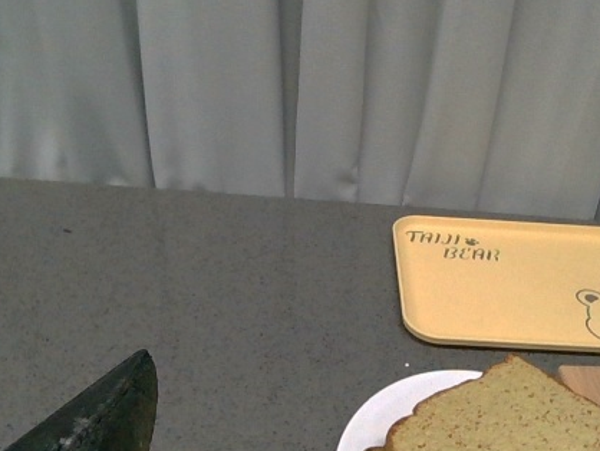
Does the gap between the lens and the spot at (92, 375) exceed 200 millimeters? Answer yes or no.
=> Yes.
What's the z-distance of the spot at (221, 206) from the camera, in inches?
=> Maybe 29.3 inches.
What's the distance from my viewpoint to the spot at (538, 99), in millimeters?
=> It's 671 millimeters away.
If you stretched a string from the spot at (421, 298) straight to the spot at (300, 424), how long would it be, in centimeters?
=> Just about 20.6 centimeters.
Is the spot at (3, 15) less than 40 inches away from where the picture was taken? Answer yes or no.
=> Yes.
